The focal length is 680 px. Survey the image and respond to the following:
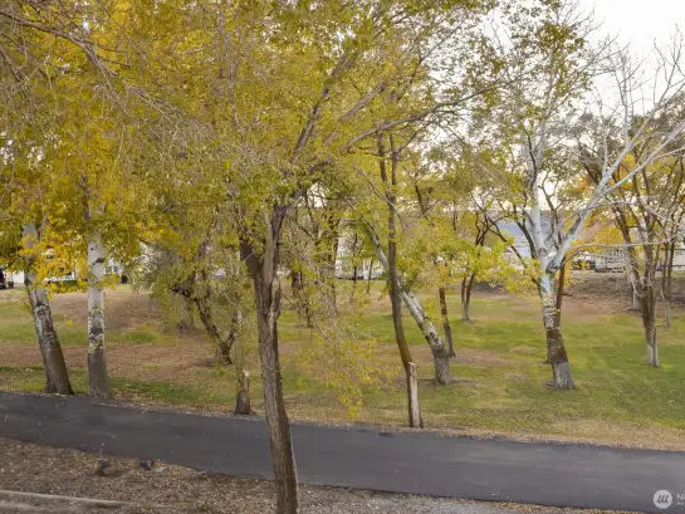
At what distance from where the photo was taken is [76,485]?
928cm

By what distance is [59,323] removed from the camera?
114ft

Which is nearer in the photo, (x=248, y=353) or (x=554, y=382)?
(x=248, y=353)

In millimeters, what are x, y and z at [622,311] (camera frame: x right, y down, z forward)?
(18542, 3573, 44684)

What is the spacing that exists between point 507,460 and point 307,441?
134 inches

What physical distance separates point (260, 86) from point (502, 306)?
41.7 m

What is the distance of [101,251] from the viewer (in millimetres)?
15586

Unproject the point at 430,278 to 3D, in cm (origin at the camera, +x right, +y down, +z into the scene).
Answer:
(261, 63, 2006)

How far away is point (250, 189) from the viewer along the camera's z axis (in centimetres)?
692

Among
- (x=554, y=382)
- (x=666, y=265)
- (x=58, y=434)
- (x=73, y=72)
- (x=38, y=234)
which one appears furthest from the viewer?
(x=666, y=265)

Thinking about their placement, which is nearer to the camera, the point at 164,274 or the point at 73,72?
the point at 73,72

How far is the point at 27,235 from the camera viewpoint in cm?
1468

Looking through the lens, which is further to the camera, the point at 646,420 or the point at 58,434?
the point at 646,420

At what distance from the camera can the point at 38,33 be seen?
904 cm

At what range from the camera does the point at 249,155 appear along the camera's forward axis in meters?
7.27

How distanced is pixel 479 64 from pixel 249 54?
3.12 m

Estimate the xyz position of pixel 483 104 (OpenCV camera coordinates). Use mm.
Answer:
(1962, -2120, 9407)

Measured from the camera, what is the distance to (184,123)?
280 inches

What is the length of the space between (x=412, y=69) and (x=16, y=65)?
575cm

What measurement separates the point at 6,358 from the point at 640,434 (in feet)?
68.2

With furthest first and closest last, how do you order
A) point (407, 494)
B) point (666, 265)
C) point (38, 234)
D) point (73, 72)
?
point (666, 265) → point (38, 234) → point (407, 494) → point (73, 72)

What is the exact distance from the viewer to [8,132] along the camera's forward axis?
282 inches

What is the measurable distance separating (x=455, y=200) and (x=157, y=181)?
15.1 metres
